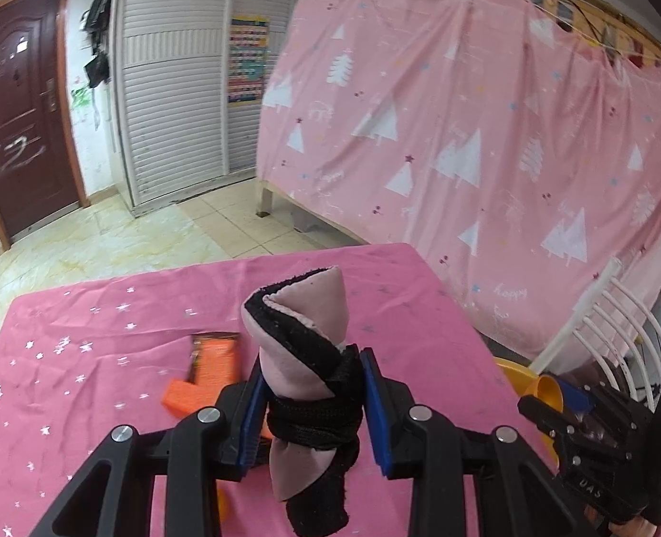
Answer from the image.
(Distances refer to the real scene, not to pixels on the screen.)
Q: how far is it point column 376, row 171 to point column 327, row 55
Reply in plain English.
A: Roughly 24.8in in a straight line.
Q: For point column 447, row 106 and point column 376, row 171, whose distance to the camera is larger? Reply in plain English.
A: The more distant is point column 376, row 171.
Q: How much distance lies between point column 417, row 398 and point column 447, row 106, point to point? Reply in plain English.
A: It's about 42.4in.
